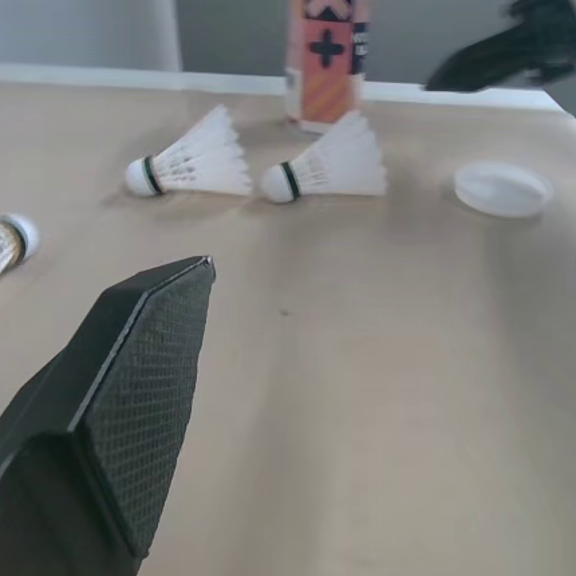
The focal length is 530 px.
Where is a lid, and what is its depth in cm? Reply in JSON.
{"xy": [502, 189], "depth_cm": 38.0}
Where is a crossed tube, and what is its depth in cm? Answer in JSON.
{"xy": [328, 34], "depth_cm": 42.7}
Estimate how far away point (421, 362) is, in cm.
23.2
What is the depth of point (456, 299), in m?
0.27
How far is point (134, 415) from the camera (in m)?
0.07
